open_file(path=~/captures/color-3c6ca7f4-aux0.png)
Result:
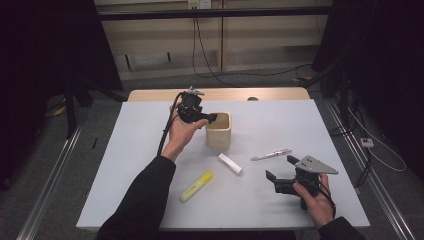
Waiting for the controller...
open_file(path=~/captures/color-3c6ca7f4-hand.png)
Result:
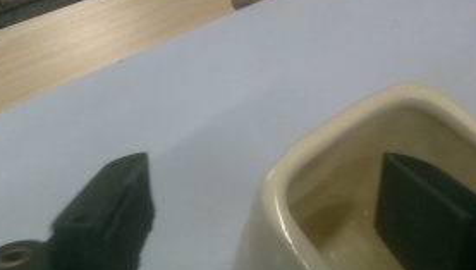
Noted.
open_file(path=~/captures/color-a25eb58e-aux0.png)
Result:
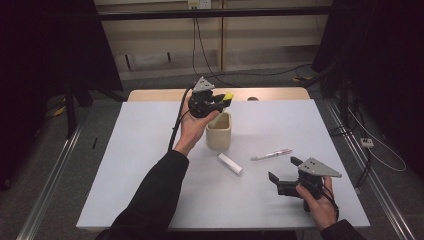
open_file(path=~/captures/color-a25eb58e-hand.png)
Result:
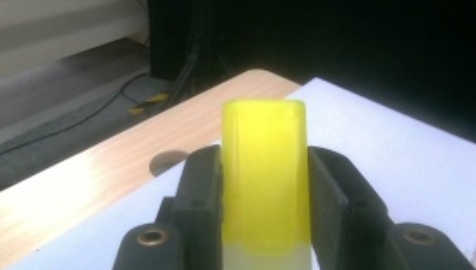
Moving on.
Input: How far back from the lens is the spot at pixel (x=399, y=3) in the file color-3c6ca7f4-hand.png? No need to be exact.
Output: ~0.35m
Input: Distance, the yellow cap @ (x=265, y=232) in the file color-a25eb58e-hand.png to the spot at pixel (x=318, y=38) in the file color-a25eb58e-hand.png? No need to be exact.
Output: ~1.04m
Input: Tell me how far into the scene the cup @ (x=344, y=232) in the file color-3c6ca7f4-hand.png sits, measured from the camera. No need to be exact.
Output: ~0.20m
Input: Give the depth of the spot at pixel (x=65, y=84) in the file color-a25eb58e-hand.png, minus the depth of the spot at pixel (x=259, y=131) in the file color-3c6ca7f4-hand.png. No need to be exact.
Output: 1.54m
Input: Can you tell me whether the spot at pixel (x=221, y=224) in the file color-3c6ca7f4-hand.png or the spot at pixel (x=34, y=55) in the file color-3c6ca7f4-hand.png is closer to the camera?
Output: the spot at pixel (x=221, y=224) in the file color-3c6ca7f4-hand.png
